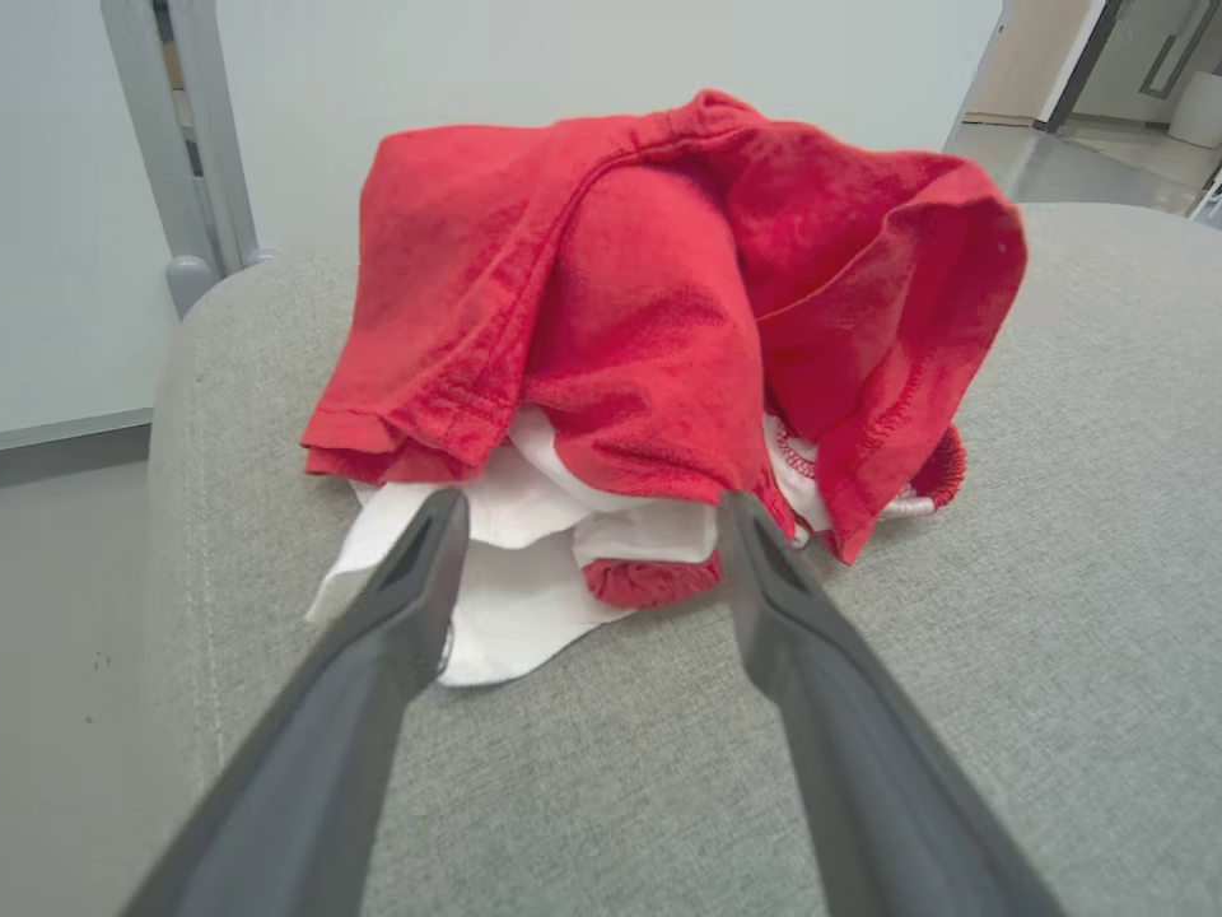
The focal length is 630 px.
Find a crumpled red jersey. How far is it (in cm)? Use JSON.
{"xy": [647, 291], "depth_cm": 15.2}
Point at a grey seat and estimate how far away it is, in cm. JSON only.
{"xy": [1157, 508], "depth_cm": 24.6}
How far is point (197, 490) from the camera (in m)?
0.248
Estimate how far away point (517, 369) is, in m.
0.166
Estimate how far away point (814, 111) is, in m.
0.780
